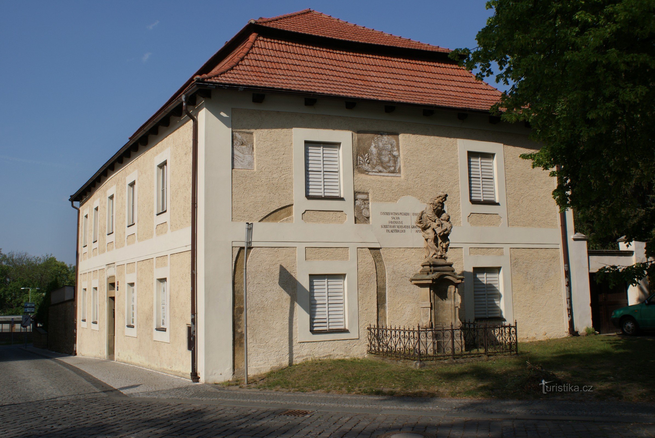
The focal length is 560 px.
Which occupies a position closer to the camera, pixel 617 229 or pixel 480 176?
pixel 617 229

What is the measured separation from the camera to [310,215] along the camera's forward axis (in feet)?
43.5

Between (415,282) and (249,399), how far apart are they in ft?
15.5

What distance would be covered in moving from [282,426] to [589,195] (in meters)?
7.00

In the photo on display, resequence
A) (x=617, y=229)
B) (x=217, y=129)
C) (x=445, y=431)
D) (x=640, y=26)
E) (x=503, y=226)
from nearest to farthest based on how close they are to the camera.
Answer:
(x=445, y=431) < (x=640, y=26) < (x=617, y=229) < (x=217, y=129) < (x=503, y=226)

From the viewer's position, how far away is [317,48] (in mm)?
15258

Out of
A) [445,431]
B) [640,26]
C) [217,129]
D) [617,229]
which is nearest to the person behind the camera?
[445,431]

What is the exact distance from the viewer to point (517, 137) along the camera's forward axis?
53.0 ft

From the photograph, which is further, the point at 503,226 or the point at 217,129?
the point at 503,226

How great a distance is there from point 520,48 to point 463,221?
5472mm

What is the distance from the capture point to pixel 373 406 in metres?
8.77

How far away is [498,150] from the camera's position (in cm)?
1572

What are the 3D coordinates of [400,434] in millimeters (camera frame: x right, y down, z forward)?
(908, 2679, 6988)

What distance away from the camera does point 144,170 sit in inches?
664

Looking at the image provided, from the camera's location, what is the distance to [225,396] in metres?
10.2

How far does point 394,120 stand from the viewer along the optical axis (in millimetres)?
14445

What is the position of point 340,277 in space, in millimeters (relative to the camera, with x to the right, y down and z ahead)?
(311, 1390, 13422)

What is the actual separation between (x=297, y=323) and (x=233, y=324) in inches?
58.8

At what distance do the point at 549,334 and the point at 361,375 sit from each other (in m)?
7.15

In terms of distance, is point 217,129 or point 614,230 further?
point 217,129

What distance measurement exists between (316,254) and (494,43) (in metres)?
5.94

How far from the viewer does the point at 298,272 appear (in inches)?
510

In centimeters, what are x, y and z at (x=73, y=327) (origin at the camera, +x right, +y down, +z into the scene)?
(-1161, 498, 2572)
